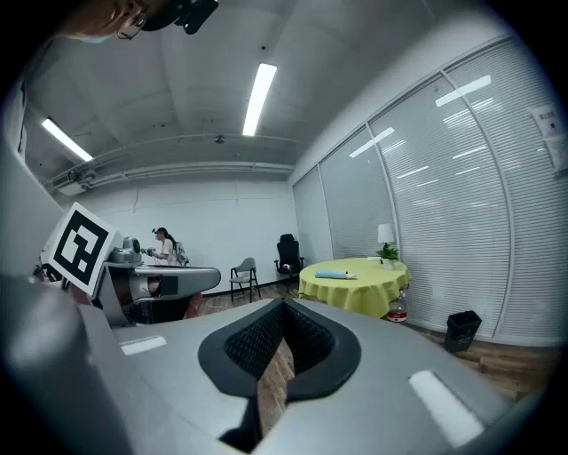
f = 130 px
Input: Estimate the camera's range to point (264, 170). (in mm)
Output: Around 2875 mm.
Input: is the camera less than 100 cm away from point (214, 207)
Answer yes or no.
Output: No.
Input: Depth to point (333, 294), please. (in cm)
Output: Around 80.6 cm.
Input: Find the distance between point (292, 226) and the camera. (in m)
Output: Around 3.292 m.
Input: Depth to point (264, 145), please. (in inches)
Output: Around 107.4 in.
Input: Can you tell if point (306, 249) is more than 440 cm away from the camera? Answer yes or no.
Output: No.
